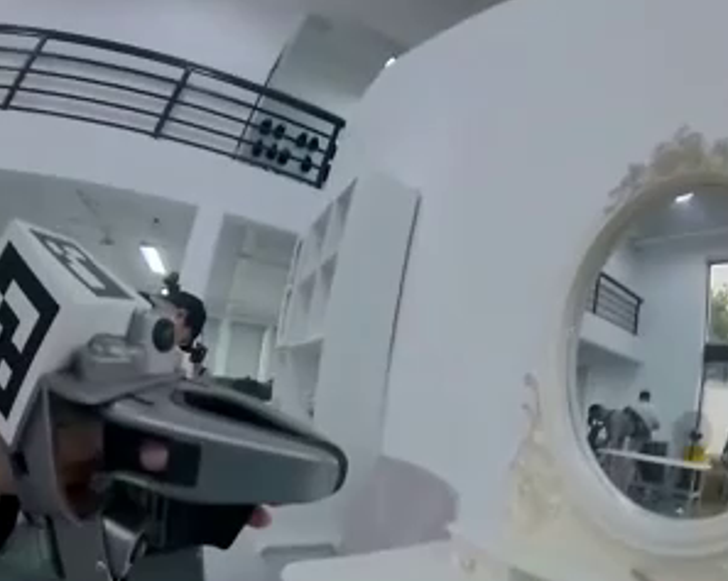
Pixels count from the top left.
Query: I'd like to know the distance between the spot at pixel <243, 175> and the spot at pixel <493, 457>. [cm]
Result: Somewhere around 308.3 cm.
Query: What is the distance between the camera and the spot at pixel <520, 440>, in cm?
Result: Somewhere near 66.2 cm.
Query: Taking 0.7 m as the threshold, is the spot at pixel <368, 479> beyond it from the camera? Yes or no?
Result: Yes
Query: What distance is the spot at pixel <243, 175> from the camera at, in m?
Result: Somewhere near 3.247 m.
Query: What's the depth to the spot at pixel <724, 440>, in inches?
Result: Looks like 12.3 in.
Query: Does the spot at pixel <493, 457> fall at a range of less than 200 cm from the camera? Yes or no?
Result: Yes
